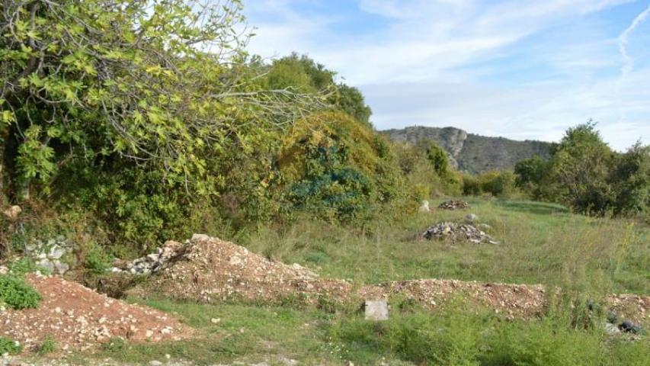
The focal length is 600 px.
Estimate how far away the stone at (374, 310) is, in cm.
633.6
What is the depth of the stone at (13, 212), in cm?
870.3
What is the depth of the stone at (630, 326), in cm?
620.7
